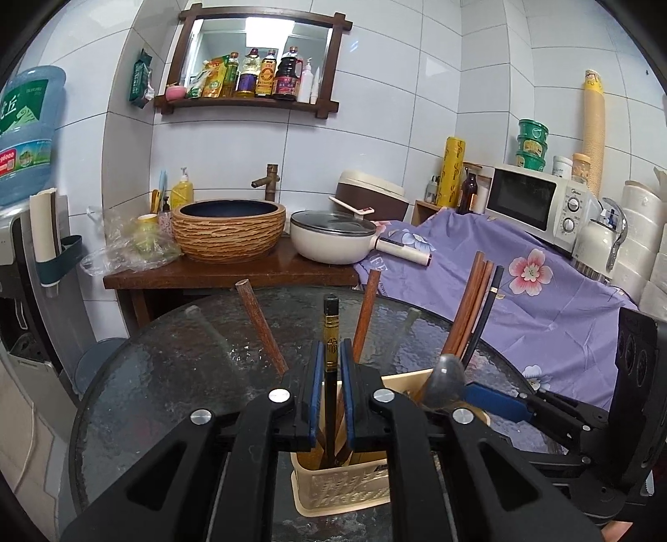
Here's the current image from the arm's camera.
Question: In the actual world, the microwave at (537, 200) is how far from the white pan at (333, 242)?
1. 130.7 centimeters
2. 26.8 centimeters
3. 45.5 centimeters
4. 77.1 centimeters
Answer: 4.

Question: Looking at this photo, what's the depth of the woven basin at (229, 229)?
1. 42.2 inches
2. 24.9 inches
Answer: 2.

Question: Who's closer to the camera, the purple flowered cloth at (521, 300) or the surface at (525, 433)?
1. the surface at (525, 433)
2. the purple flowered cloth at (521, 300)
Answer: 1.

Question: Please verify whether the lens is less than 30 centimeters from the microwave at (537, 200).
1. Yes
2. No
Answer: 2.

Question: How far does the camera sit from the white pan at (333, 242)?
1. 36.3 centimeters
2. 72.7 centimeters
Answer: 2.

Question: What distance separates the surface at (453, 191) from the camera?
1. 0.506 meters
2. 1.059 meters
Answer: 2.

